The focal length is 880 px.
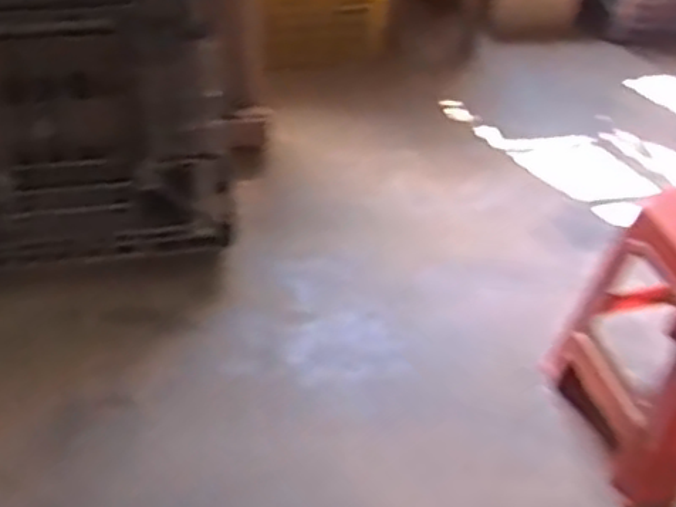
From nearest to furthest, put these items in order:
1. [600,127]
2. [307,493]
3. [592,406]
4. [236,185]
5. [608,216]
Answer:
[307,493] < [592,406] < [236,185] < [608,216] < [600,127]

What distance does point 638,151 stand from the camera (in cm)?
225.3

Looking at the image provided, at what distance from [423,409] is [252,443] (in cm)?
33.3

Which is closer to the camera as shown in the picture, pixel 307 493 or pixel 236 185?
pixel 307 493

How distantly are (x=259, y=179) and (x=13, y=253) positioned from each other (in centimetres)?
53.9

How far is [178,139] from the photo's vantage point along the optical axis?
1813mm

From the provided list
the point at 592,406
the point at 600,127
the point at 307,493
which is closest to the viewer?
the point at 307,493

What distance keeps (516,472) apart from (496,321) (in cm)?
44.5

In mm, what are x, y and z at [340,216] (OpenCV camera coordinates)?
(5, -84, 1978)

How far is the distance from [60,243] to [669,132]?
1824 mm

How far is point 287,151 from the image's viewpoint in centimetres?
205.2

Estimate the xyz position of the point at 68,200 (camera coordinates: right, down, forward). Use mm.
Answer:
(-545, -107, 1775)

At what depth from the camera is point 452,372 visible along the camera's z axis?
1717 millimetres

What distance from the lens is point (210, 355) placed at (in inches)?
64.28

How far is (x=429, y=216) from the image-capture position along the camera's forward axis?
6.725ft

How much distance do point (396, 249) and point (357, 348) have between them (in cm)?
34.0

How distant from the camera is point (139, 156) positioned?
1824 millimetres

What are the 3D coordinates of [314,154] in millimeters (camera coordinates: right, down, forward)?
(-56, -237, 2081)

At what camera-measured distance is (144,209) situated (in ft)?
5.937

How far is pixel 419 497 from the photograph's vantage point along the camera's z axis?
149.5 cm

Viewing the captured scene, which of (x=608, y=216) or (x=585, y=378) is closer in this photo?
(x=585, y=378)

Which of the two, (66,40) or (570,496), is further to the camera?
(66,40)

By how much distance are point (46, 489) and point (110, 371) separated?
30.4 centimetres
